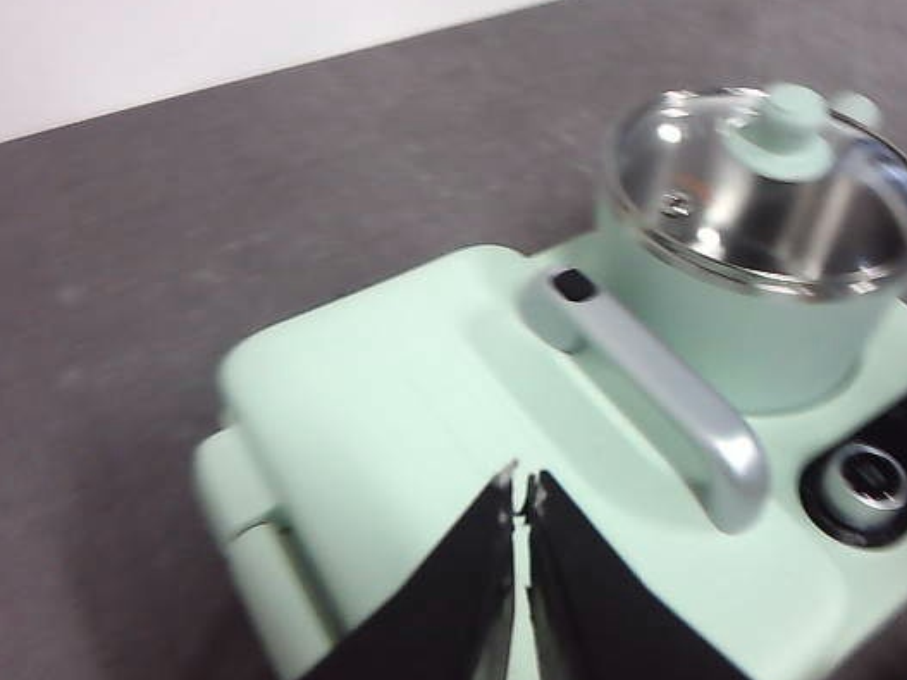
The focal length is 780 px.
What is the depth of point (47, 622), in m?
0.354
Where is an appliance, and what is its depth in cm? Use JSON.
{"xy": [787, 517], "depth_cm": 31.3}
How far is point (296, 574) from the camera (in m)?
0.304
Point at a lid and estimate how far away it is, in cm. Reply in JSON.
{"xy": [768, 190], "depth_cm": 36.2}
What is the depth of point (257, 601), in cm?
30.0
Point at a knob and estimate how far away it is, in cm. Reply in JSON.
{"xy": [866, 486], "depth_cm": 34.1}
